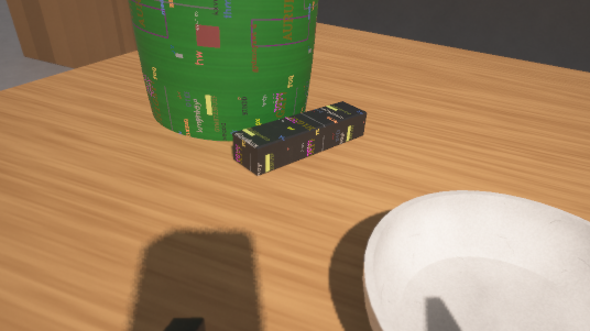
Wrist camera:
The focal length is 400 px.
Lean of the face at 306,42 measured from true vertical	2°
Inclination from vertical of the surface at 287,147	0°
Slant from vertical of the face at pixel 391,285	45°
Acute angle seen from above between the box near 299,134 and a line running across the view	41°
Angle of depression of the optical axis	30°
